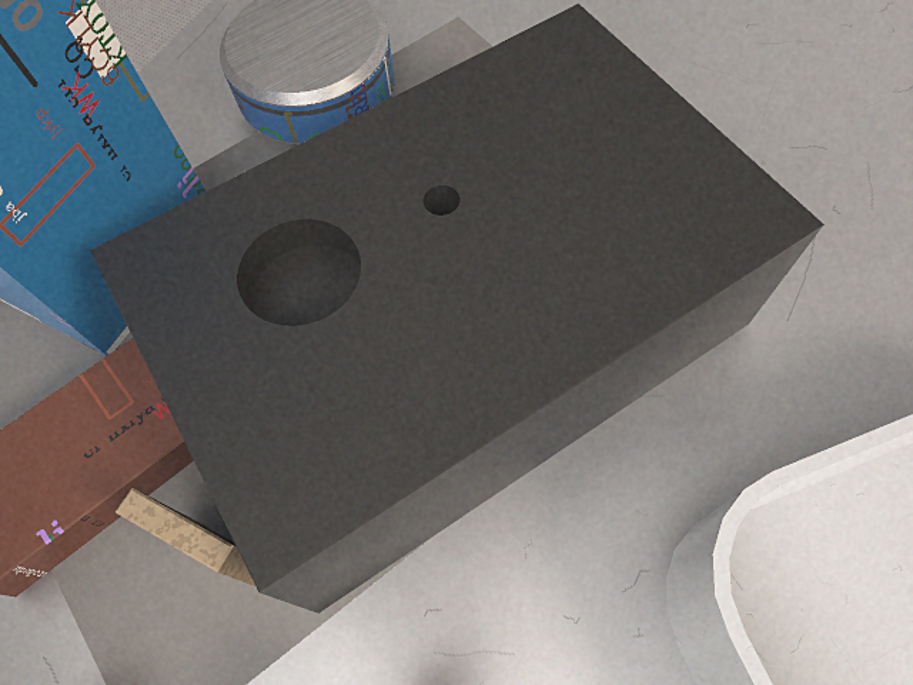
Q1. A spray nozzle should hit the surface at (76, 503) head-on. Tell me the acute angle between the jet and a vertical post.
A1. around 0 deg

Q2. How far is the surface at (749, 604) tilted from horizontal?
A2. around 0 deg

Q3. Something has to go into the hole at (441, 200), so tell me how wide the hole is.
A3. around 1.3 centimetres

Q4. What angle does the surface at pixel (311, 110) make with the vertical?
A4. around 2 deg

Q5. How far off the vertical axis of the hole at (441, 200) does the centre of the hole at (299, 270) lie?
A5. around 5.6 centimetres

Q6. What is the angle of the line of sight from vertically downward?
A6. around 26 deg

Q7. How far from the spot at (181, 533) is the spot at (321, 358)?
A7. around 7.0 centimetres

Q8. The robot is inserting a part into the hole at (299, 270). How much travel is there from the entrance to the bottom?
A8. around 1.6 centimetres

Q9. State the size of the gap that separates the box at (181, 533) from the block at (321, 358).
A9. around 0.4 centimetres

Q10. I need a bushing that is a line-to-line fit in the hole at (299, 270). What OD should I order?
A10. around 4.2 centimetres

